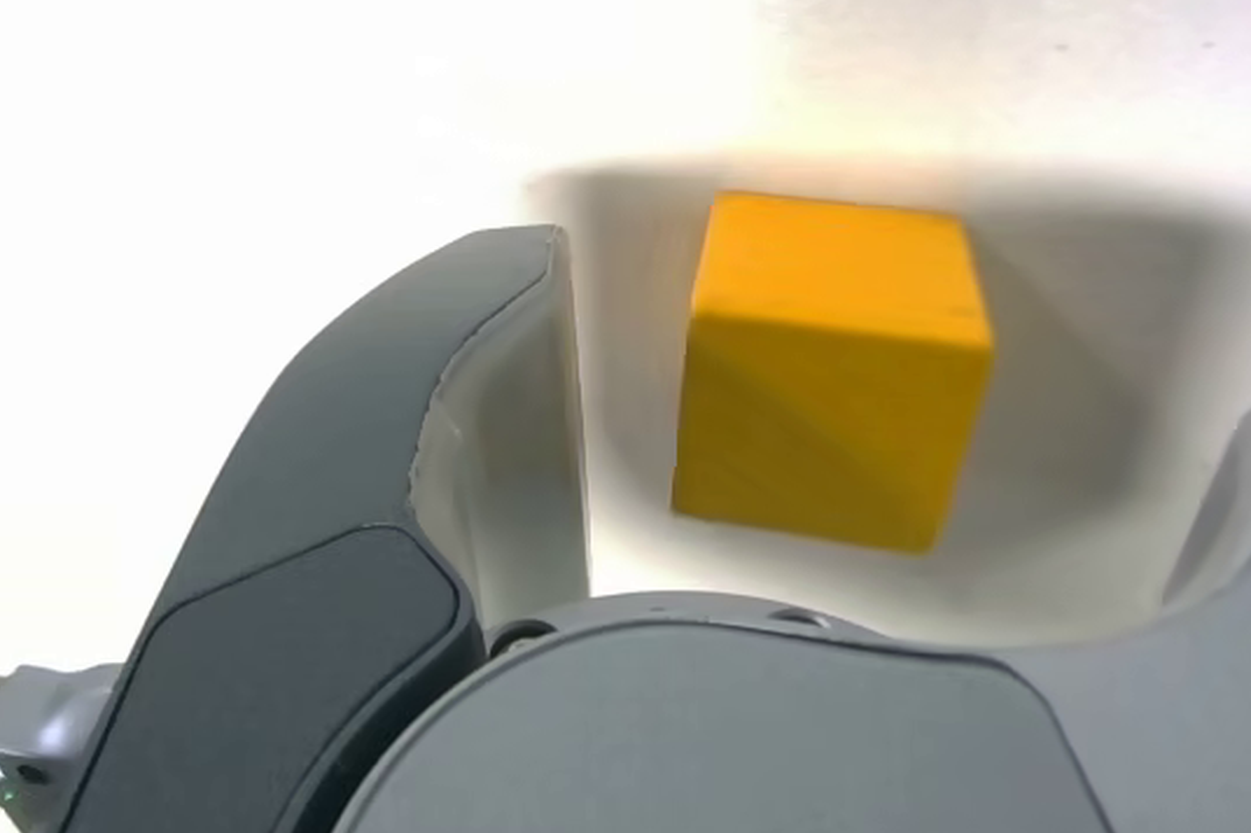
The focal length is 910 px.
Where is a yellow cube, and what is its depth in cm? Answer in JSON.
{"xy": [834, 367], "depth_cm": 12.3}
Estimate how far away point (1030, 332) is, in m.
0.159
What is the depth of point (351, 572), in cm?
7.3
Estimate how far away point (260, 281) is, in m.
0.196
